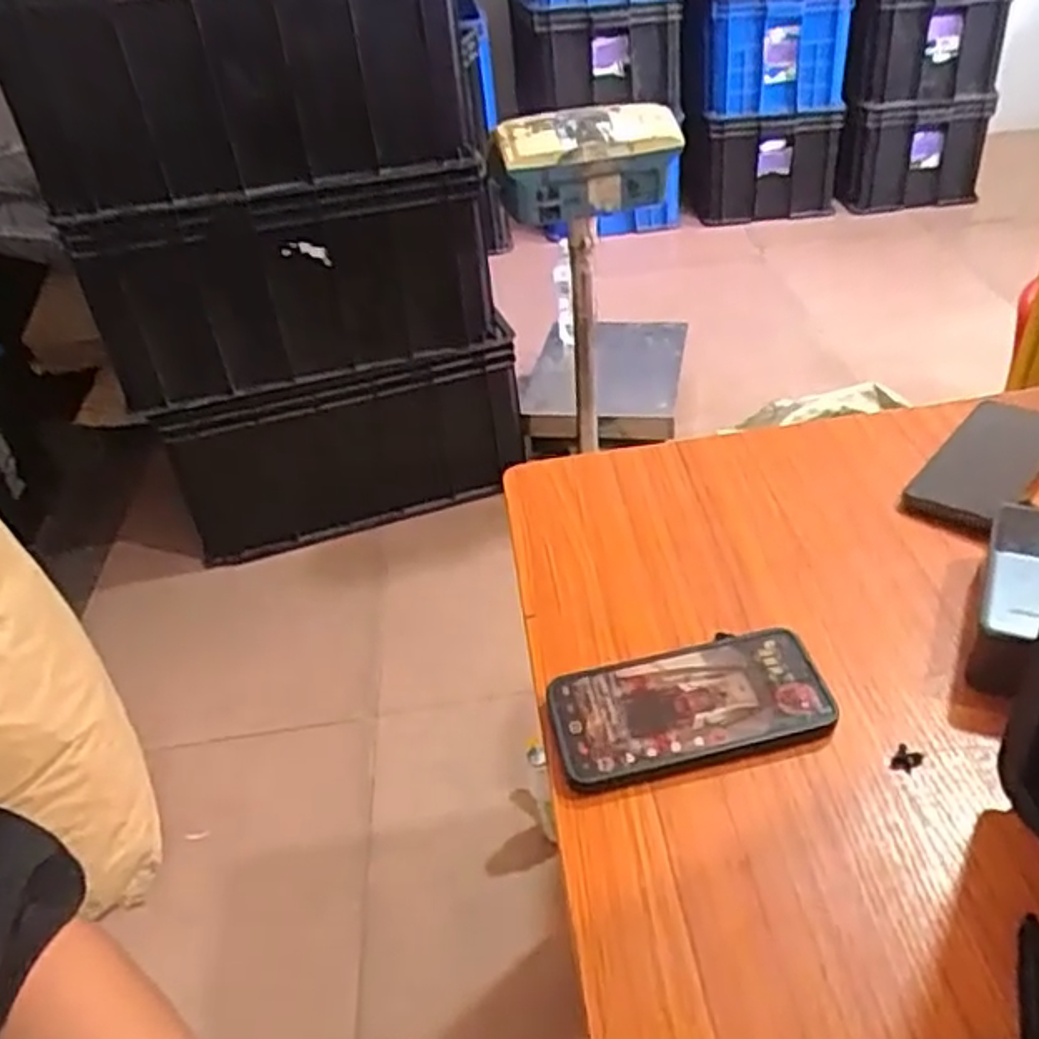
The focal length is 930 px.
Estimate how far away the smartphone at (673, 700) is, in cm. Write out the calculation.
Edge pixels: (550, 739), (819, 672)
True span across the view ≈ 16.4 cm
Span in the image = √((819 − 550)² + (739 − 672)²) = 277 px
Depth = focal length × true span ÷ span in the image = 930 × 16.4 ÷ 277 = 55.1 cm
